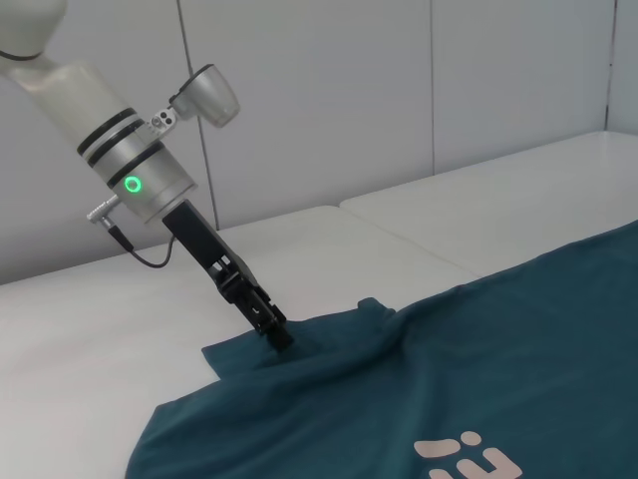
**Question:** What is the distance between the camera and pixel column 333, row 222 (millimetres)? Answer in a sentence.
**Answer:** Pixel column 333, row 222 lies at roughly 866 millimetres from the camera.

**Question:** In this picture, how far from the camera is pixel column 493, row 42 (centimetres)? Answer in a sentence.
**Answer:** The z-distance from the camera to pixel column 493, row 42 is 101.0 centimetres.

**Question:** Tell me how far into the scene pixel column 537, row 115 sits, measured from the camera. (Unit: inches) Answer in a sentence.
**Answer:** From the viewpoint of this photo, pixel column 537, row 115 is 43.2 inches away.

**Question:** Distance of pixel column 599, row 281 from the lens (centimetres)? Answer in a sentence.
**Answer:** The z-distance from the camera to pixel column 599, row 281 is 60.8 centimetres.

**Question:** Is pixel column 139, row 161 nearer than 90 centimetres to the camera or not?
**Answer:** yes

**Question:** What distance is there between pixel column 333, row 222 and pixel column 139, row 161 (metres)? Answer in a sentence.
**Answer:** In the real scene, pixel column 333, row 222 and pixel column 139, row 161 are separated by 0.421 metres, point to point.

